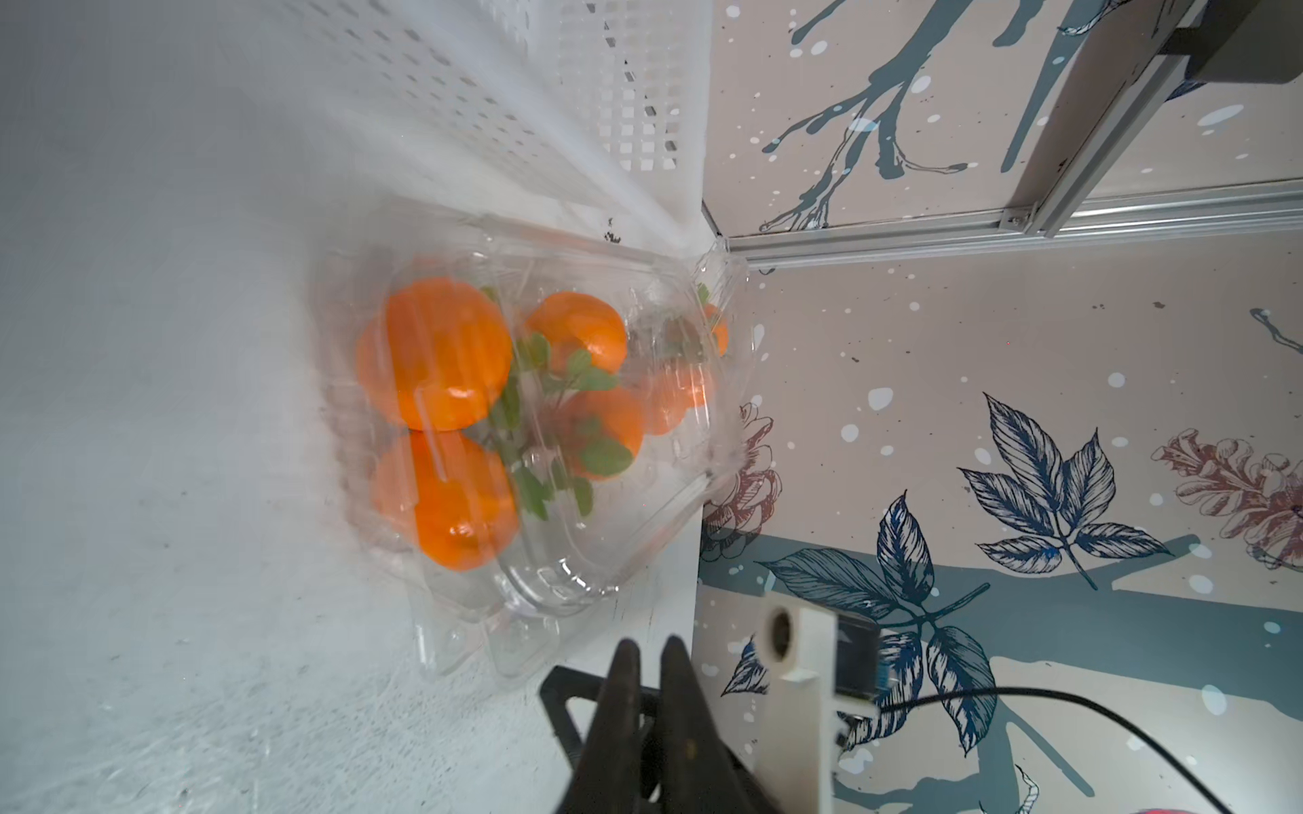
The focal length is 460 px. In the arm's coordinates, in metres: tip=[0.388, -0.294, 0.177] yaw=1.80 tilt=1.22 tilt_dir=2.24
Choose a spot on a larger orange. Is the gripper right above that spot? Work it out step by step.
Larger orange: at (441, 334)
Where the gripper would land: (212, 547)
Gap right in the image ≈ 0.050 m
Gap up in the image ≈ 0.069 m
Image right, in the arm's axes = (cos(yaw), sin(yaw)) = (cos(1.80), sin(1.80)) = (-0.227, 0.974)
Image up, in the arm's axes = (-sin(yaw), cos(yaw)) = (-0.974, -0.227)
Move = gap right × image right + gap up × image up = 0.050 × (-0.227, 0.974) + 0.069 × (-0.974, -0.227) = (-0.079, 0.033) m
New position = tip + move = (0.388, -0.294) + (-0.079, 0.033) = (0.309, -0.261) m
Distance to move = √((-0.079)² + 0.033²) = 0.086 m
Lined up (within 0.02 m)? 0.086 ≥ 0.02, so no
